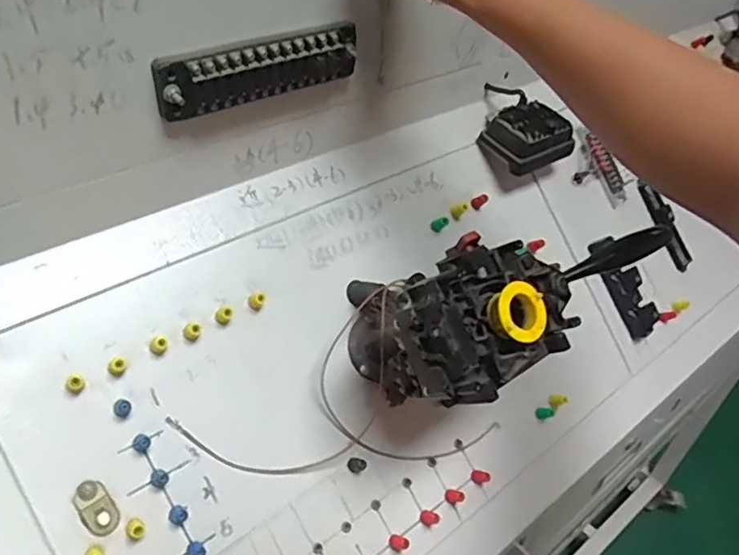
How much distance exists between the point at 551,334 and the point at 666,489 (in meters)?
1.515

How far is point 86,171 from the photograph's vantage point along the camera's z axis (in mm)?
473

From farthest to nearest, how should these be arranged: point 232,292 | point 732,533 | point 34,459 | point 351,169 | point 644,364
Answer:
point 732,533 → point 644,364 → point 351,169 → point 232,292 → point 34,459

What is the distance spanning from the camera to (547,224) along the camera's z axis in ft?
2.489

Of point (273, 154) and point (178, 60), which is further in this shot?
point (273, 154)

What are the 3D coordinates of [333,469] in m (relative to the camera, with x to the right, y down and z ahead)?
(-0.033, 0.180, 0.558)

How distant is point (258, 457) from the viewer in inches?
20.99

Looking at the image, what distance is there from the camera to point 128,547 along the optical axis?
18.48 inches

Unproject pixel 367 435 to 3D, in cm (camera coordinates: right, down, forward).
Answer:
(-0.2, 15.4, 58.1)

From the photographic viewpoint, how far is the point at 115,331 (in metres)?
0.501

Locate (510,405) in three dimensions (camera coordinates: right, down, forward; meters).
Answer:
(0.160, 0.145, 0.673)

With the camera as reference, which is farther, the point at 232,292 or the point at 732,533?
the point at 732,533

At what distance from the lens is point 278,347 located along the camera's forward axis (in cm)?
56.2

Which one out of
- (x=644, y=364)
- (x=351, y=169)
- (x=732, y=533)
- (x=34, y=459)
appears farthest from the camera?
(x=732, y=533)

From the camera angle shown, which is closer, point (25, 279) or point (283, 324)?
point (25, 279)

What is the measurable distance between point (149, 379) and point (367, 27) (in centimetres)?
38.7

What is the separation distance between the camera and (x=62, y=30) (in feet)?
1.358

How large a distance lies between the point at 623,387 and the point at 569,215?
0.247 meters

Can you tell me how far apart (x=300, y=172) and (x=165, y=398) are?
0.261m

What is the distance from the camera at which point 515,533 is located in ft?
2.138

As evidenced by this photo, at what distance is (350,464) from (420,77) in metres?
0.444

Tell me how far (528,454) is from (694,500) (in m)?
1.294

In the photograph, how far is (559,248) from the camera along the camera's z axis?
778 millimetres
